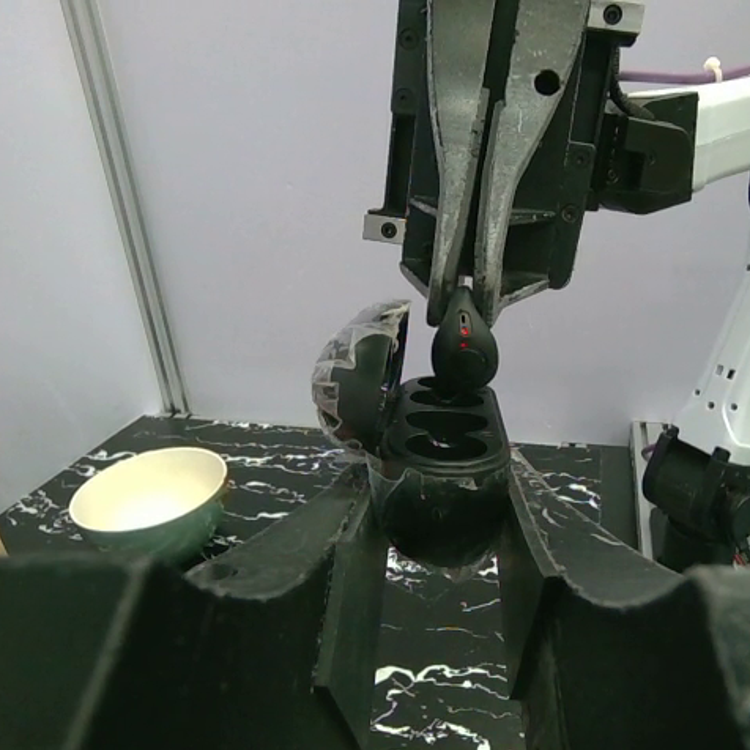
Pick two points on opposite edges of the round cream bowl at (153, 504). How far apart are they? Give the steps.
Real size ~ 15.5 cm
Edge pixels: (83, 486), (221, 512)
Size in the image = sqrt((221 - 83)**2 + (512 - 486)**2) = 140 px
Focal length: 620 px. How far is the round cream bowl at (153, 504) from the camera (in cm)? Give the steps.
Depth = focal length * real size / size in the image = 620 * 15.5 / 140 = 68.6 cm
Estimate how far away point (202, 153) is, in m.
0.841
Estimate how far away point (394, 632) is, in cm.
54.4
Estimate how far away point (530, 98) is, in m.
0.172
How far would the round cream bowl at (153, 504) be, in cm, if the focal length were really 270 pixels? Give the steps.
Depth = focal length * real size / size in the image = 270 * 15.5 / 140 = 29.9 cm
